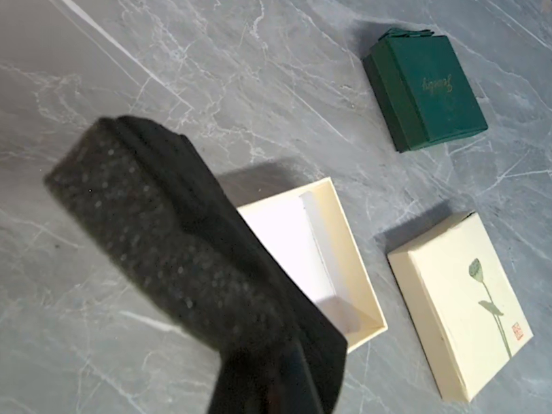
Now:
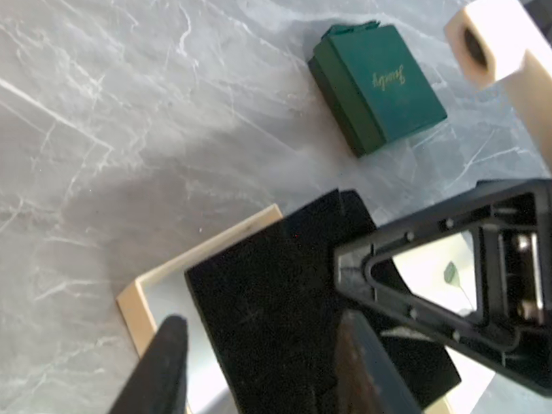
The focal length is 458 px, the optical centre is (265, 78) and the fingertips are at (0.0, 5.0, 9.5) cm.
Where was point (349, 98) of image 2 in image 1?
[399, 96]
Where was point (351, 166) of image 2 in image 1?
[393, 159]
